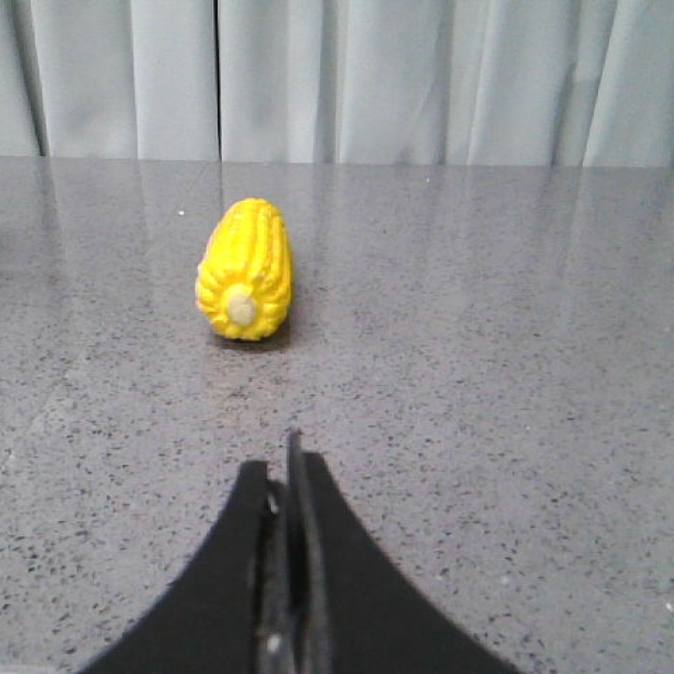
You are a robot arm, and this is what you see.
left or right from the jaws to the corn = Left
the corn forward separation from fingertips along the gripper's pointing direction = 22.0 cm
